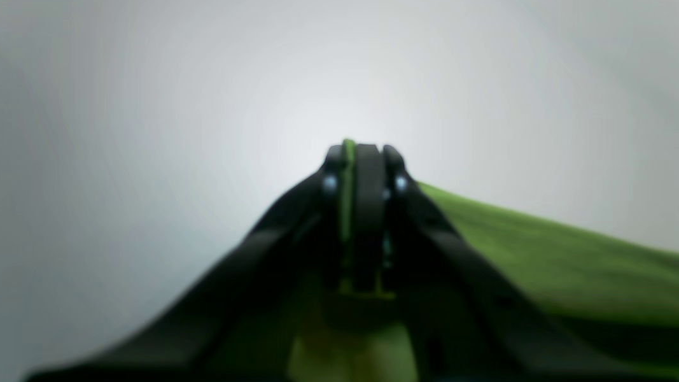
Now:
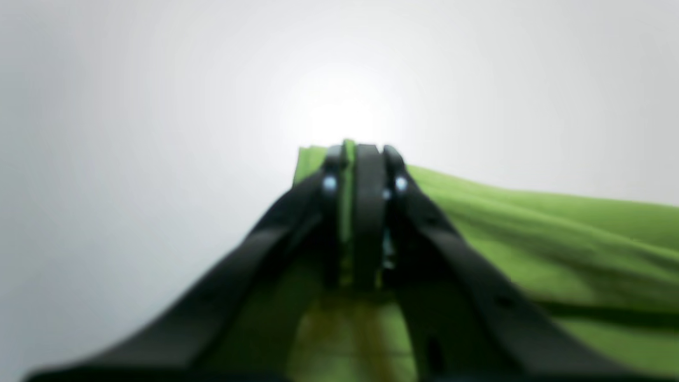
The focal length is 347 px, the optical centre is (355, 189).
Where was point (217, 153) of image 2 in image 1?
[201, 236]
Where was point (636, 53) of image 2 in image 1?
[611, 135]
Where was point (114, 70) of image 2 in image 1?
[103, 148]
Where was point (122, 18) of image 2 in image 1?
[114, 94]
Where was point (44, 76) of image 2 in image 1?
[33, 152]
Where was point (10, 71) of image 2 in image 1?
out of view
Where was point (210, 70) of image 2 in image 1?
[198, 150]
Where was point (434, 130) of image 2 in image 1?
hidden
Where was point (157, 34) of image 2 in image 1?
[147, 111]
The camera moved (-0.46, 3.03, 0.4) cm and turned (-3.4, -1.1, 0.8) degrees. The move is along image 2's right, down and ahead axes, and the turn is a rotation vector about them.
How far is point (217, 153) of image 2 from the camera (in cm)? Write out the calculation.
Match in image 1: (201, 236)
Lens distortion: small
Corrected for the turn = (201, 236) rotated by (3.4, 1.1, -0.8) degrees = (210, 217)
Parallax in y = 217 - 153 = 64 px
Pixels from centre = 217 - 189 = 28 px
Depth = (focal length · move down - pixels from centre · move ahead) / parallax = (347 · 3.03 - 28 · 0.4) / 64 = (1051.41 - 11.2) / 64 = 1040.21 / 64 = 16.3 cm
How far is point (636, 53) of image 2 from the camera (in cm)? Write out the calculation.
Match in image 1: (611, 135)
Lens distortion: small
Corrected for the turn = (611, 135) rotated by (3.4, 1.1, -0.8) degrees = (624, 109)
Parallax in y = 109 - 53 = 56 px
Pixels from centre = 109 - 189 = -80 px
Depth = (focal length · move down - pixels from centre · move ahead) / parallax = (347 · 3.03 - (-80) · 0.4) / 56 = (1051.41 - (-32)) / 56 = 1083.41 / 56 = 19.3 cm
